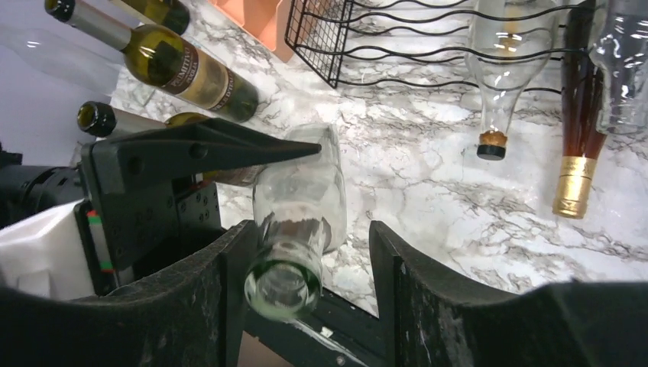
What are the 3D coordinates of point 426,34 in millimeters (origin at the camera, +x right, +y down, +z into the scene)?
(140, -211, 462)

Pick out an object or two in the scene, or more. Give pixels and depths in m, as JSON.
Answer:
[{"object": "wine bottle", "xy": [299, 191], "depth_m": 0.179}]

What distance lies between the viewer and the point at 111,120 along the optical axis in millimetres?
275

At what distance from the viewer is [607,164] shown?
1.215ft

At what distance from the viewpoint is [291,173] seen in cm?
19.1

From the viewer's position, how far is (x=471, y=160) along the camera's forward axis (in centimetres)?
42.5

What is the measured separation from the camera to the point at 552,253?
1.250 ft

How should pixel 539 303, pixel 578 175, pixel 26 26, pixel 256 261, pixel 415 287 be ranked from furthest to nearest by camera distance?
pixel 26 26, pixel 578 175, pixel 256 261, pixel 415 287, pixel 539 303

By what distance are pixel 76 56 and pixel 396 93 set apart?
0.64 metres

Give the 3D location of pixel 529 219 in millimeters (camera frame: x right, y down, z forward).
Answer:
(243, 41, 393)

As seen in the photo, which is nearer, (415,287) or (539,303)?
(539,303)

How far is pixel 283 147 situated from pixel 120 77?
0.69 metres

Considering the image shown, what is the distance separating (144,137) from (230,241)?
8.4 cm

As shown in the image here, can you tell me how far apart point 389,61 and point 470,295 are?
46.3 centimetres

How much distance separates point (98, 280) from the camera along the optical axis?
152 mm

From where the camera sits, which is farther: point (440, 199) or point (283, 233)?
point (440, 199)

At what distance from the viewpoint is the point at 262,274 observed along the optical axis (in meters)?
0.12

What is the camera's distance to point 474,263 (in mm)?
411
